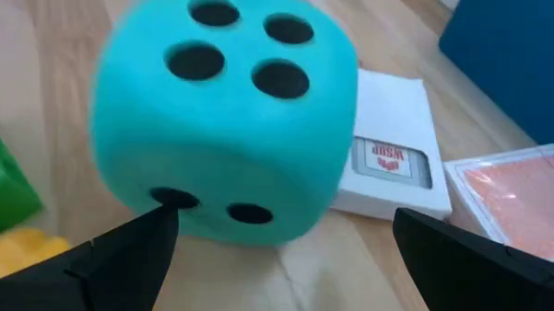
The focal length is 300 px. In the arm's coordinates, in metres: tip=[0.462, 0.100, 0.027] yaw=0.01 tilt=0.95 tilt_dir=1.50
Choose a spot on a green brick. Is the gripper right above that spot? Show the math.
Green brick: at (2, 201)
Going straight down, the gripper lands at: (288, 217)
Offset right in the image ≈ -0.110 m
Offset up in the image ≈ 0.007 m
Image right, in the arm's axes = (cos(yaw), sin(yaw)) = (cos(0.01), sin(0.01)) = (1.000, 0.010)
Image up, in the arm's axes = (-sin(yaw), cos(yaw)) = (-0.010, 1.000)
Move = offset right · image right + offset up · image up = -0.110 · (1.000, 0.010) + 0.007 · (-0.010, 1.000) = (-0.110, 0.006) m
Goal = tip + move = (0.462, 0.100) + (-0.110, 0.006) = (0.352, 0.106) m
Length of the move = √((-0.110)² + 0.006²) = 0.110 m
Lined up (within 0.02 m)? 0.110 ≥ 0.02, so no
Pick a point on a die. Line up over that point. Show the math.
Die: at (223, 115)
Going straight down, the gripper lands at: (288, 217)
Offset right in the image ≈ -0.025 m
Offset up in the image ≈ 0.008 m
Image right, in the arm's axes = (cos(yaw), sin(yaw)) = (cos(0.01), sin(0.01)) = (1.000, 0.010)
Image up, in the arm's axes = (-sin(yaw), cos(yaw)) = (-0.010, 1.000)
Move = offset right · image right + offset up · image up = -0.025 · (1.000, 0.010) + 0.008 · (-0.010, 1.000) = (-0.025, 0.008) m
Goal = tip + move = (0.462, 0.100) + (-0.025, 0.008) = (0.437, 0.108) m
Length of the move = √((-0.025)² + 0.008²) = 0.026 m
Lined up to begin with (within 0.02 m)? 0.026 ≥ 0.02, so no
